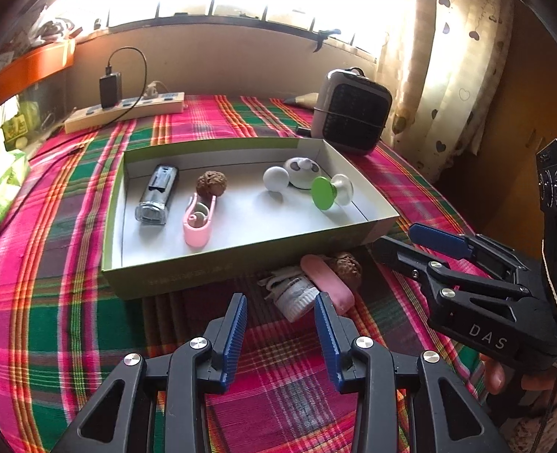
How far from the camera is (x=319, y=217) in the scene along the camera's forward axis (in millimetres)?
220

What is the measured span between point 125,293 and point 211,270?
0.060 m

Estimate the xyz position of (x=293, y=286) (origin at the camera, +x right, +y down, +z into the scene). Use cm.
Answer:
(0.9, 3.7, 13.5)

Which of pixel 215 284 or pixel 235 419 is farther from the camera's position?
pixel 215 284

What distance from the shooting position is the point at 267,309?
0.474 ft

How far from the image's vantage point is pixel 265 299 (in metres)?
0.149

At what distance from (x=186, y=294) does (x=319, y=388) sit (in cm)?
10.5

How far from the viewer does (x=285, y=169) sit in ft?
0.737

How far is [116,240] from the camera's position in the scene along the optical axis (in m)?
0.134

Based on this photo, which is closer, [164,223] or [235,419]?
[235,419]

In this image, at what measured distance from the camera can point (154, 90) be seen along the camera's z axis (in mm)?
343

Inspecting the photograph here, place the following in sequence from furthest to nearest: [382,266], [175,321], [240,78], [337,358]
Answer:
[240,78] → [382,266] → [175,321] → [337,358]

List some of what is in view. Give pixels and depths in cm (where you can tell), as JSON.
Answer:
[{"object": "clear lens", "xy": [157, 199]}, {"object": "small white toy sneaker", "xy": [291, 291], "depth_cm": 13.3}, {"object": "round white mini fan", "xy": [302, 167], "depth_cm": 24.3}, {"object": "green-ended white spool", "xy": [330, 191], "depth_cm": 20.9}, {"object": "shallow green-sided cardboard tray", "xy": [221, 274], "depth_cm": 14.2}, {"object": "pink plastic clip case", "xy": [199, 221], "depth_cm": 17.0}]

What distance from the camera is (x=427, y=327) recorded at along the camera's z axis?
156 mm

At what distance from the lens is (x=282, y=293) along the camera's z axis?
0.447 feet

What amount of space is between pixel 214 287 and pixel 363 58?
0.767 metres

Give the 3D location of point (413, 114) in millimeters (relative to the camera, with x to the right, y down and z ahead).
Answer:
(339, -288, 452)

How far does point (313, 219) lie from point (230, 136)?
7.36 inches
